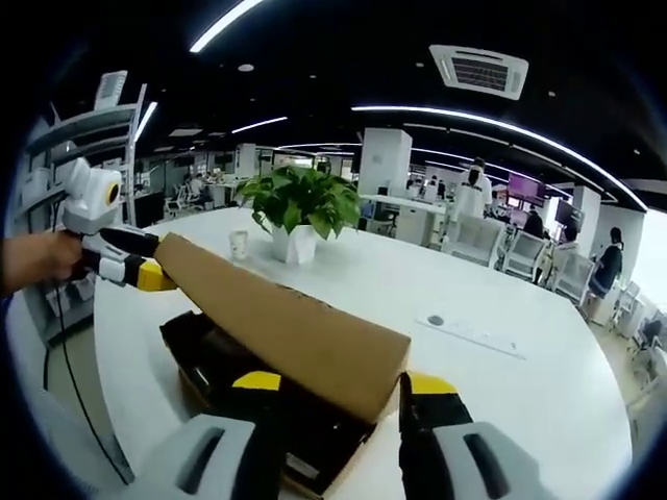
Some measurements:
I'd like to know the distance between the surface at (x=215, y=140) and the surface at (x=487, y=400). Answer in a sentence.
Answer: The real-world distance between the surface at (x=215, y=140) and the surface at (x=487, y=400) is approximately 7.47 meters.
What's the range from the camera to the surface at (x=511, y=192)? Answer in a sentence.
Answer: Relative to the camera, the surface at (x=511, y=192) sits at a depth of 2.33 meters.
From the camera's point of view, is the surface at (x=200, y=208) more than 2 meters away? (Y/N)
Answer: Y
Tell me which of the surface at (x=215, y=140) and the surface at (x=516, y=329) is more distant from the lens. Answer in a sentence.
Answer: Measured from the camera, the farther of the surface at (x=215, y=140) and the surface at (x=516, y=329) is the surface at (x=215, y=140).
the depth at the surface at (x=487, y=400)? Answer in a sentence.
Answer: In this image, the depth of the surface at (x=487, y=400) is roughly 0.26 meters.
